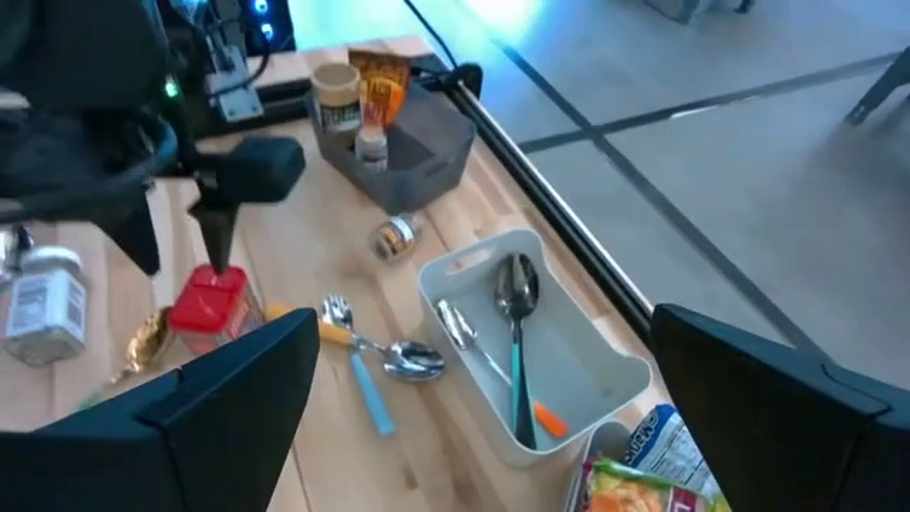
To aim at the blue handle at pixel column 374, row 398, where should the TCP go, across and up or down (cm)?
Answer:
8.3 left / 21.6 down
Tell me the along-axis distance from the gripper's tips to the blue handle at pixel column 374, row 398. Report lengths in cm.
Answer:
25.1
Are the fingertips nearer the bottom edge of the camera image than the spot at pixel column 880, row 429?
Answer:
no
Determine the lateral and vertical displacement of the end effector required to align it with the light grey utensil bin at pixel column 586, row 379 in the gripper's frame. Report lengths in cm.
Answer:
12.0 right / 22.1 down
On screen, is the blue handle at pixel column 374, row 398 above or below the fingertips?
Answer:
below
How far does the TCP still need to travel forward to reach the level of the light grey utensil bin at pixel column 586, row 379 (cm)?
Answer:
28.8
